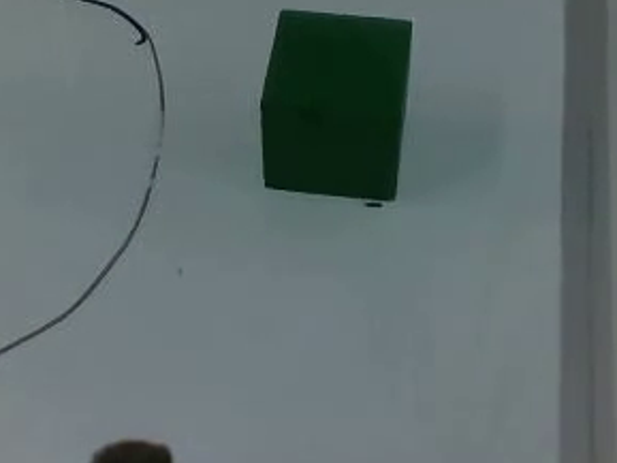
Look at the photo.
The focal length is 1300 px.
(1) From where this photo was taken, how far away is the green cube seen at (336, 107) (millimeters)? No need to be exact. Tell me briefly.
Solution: Estimated at 452 millimeters.
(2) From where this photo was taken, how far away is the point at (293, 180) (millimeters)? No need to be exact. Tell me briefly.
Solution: Estimated at 485 millimeters.
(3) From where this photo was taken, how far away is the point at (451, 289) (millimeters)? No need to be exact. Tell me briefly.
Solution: Estimated at 462 millimeters.
